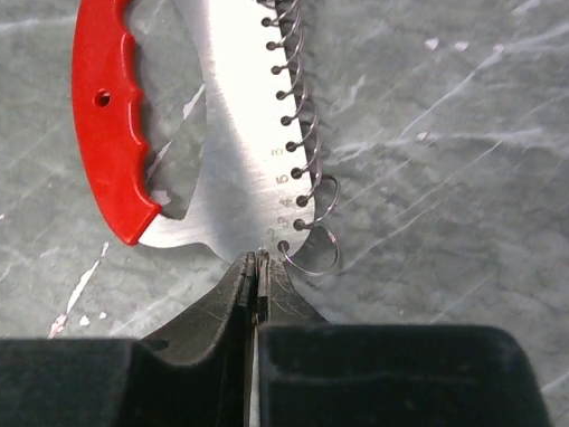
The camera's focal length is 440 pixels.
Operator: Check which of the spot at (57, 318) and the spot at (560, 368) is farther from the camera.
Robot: spot at (57, 318)
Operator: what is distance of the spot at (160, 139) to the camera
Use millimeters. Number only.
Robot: 178
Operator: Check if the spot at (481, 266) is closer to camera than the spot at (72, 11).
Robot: yes
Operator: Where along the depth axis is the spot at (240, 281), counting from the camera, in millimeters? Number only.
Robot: 121
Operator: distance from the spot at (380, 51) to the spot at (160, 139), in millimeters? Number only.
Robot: 93
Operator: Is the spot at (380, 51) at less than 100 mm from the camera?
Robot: no
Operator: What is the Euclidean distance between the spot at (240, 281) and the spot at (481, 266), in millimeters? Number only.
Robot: 92
